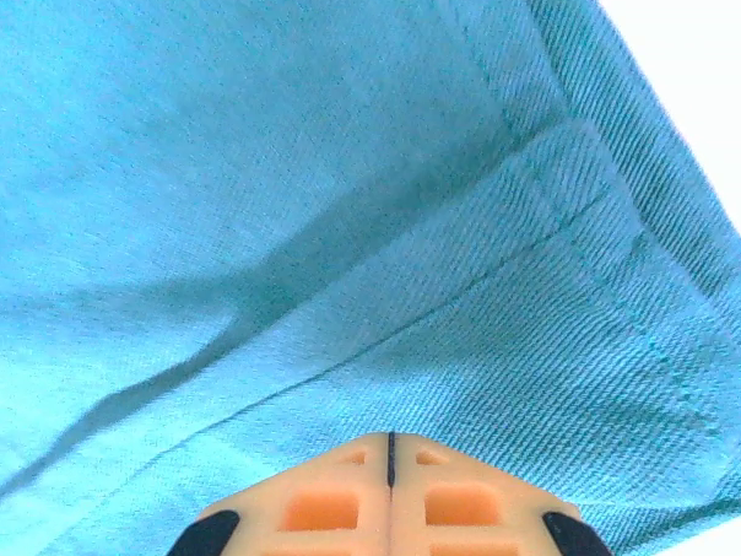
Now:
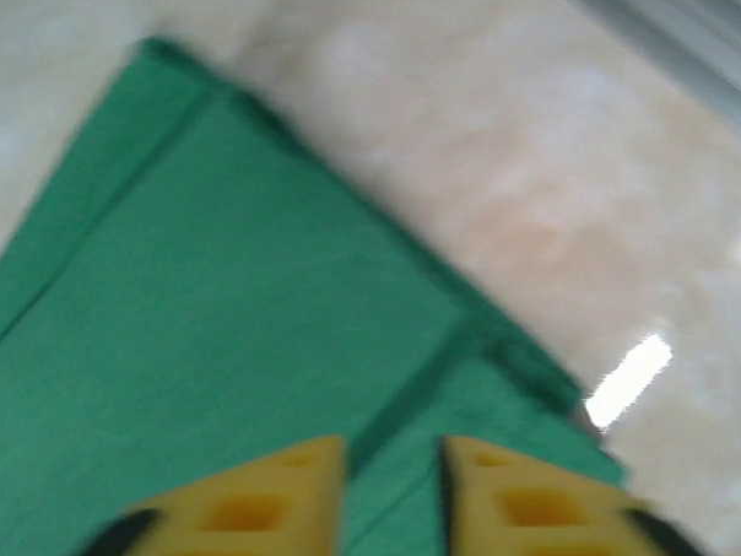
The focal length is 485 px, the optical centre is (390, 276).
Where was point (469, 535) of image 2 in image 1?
on the gripper
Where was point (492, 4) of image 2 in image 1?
out of view
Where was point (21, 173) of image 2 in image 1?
out of view
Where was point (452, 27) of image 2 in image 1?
out of view
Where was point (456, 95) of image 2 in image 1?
out of view
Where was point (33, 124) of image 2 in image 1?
out of view
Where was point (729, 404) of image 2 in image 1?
out of view
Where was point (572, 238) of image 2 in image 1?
out of view
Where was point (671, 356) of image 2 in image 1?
out of view
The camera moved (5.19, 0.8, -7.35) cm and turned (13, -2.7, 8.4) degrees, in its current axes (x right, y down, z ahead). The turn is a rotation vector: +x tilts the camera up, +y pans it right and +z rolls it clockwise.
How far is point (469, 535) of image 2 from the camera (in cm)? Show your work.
In image 1: it moves with the camera, so can't triangulate
Depth ≈ 6.8 cm
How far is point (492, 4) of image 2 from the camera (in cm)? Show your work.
In image 1: out of view, so can't triangulate
Depth ≈ 17.0 cm
